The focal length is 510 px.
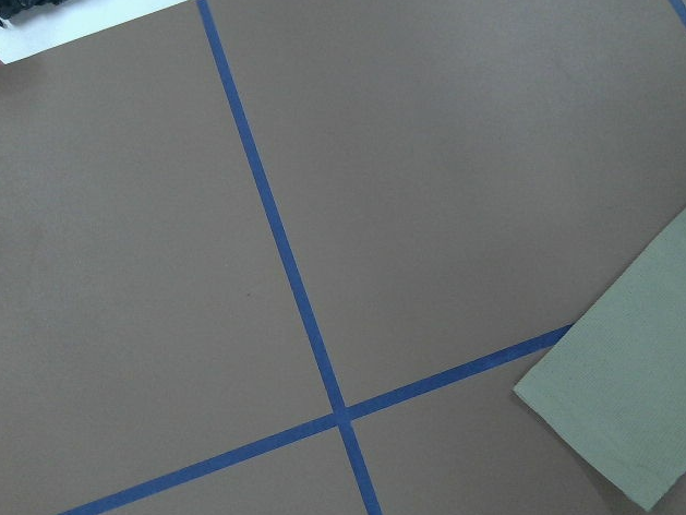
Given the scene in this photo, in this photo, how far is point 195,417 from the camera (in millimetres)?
384

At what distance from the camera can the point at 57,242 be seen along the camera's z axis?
422 millimetres

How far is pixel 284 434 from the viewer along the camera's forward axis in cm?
37.7

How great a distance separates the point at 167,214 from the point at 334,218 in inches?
5.48

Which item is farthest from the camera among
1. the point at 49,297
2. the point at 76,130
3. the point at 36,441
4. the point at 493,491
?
the point at 76,130

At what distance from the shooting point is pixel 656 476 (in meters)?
0.353

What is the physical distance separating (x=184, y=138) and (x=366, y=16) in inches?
7.67

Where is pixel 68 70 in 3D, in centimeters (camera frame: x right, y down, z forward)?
(-24.9, -17.0, 46.0)

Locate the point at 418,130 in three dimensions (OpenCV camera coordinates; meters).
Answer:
(0.063, -0.107, 0.428)

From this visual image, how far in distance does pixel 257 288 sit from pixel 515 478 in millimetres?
237

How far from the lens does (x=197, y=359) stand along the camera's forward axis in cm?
39.3

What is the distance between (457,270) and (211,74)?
0.274 meters

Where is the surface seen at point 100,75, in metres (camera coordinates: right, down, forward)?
(-0.218, -0.163, 0.457)

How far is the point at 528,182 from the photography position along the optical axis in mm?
413

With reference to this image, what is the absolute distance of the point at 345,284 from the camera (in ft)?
1.317

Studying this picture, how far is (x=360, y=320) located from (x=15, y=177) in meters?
0.322

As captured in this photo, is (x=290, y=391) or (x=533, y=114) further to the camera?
(x=533, y=114)

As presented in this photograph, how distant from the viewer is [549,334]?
0.385 meters

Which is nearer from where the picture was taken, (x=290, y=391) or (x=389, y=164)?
(x=290, y=391)

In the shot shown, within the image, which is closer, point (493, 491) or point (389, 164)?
point (493, 491)

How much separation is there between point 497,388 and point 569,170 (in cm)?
18.6

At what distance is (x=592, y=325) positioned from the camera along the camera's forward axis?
38.2 centimetres

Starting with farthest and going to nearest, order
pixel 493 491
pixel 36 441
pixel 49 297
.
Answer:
1. pixel 49 297
2. pixel 36 441
3. pixel 493 491
